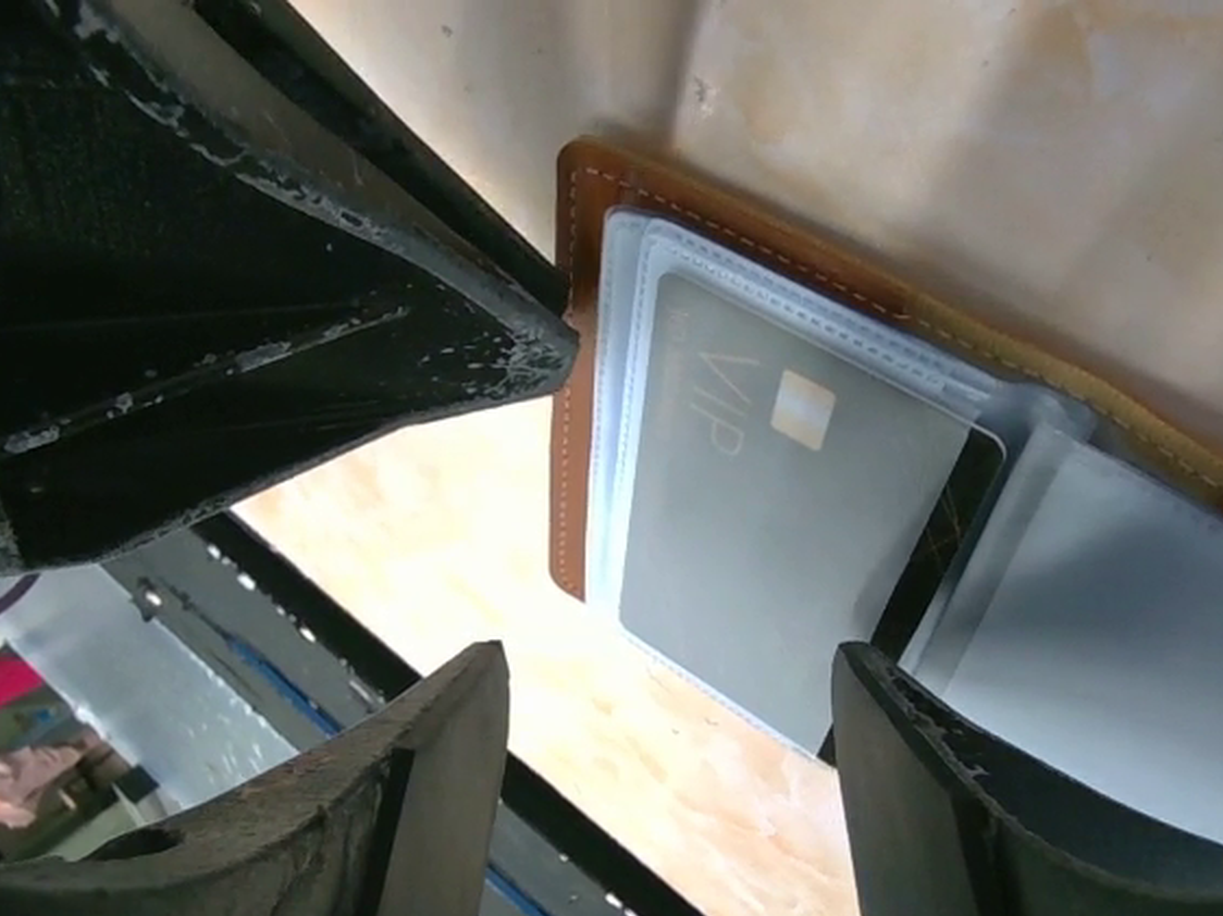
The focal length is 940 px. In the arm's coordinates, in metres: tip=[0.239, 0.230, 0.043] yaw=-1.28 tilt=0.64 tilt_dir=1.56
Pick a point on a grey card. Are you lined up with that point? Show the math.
Grey card: at (797, 523)
Spot straight below the gripper: (744, 583)
Gap right in the picture ≈ 0.010 m
Gap up in the picture ≈ 0.018 m
Picture right, in the arm's axes = (cos(yaw), sin(yaw)) = (cos(-1.28), sin(-1.28)) = (0.287, -0.958)
Picture up, in the arm's axes = (-sin(yaw), cos(yaw)) = (0.958, 0.287)
Move = gap right × picture right + gap up × picture up = 0.010 × (0.287, -0.958) + 0.018 × (0.958, 0.287) = (0.020, -0.004) m
Target = tip + move = (0.239, 0.230) + (0.020, -0.004) = (0.259, 0.226) m
Distance to move = √(0.020² + (-0.004)²) = 0.02040 m
Lined up (within 0.02 m)? 0.02040 ≥ 0.02, so no
